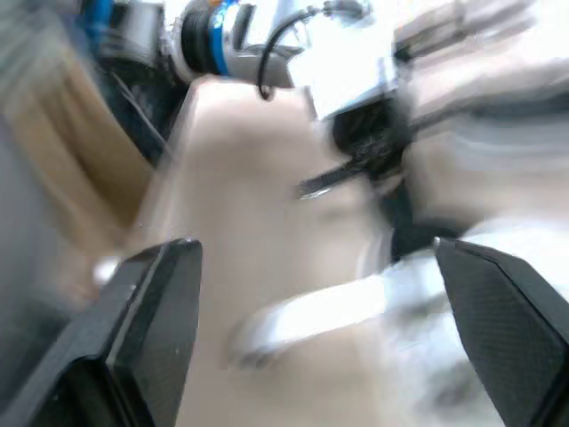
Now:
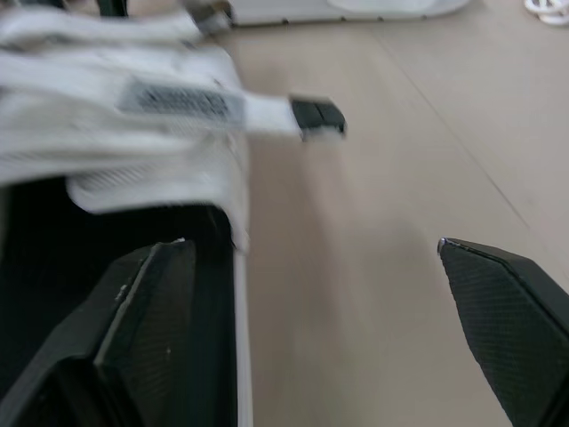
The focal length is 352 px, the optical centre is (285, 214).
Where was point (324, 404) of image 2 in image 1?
out of view
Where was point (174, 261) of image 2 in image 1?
on the gripper
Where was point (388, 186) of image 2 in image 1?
out of view
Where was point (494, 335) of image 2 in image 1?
on the gripper
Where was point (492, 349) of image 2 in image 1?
on the gripper
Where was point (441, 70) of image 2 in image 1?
out of view
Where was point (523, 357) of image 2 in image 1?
on the gripper
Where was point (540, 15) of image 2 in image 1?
out of view
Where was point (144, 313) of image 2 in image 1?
on the gripper
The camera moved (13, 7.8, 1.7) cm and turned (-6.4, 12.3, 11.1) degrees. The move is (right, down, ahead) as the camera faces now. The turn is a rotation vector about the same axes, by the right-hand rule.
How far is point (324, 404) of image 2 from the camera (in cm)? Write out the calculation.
Same point in image 1: out of view, so can't triangulate
Depth ≈ 12.0 cm
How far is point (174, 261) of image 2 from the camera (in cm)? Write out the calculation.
Same point in image 1: it moves with the camera, so can't triangulate
Depth ≈ 8.0 cm
